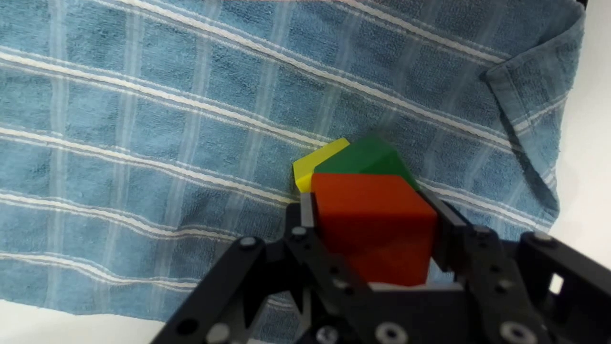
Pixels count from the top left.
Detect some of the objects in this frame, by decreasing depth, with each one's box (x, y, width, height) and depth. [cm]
1. blue striped towel: [0, 0, 584, 321], 26.1 cm
2. yellow block: [293, 138, 56, 55], 25.6 cm

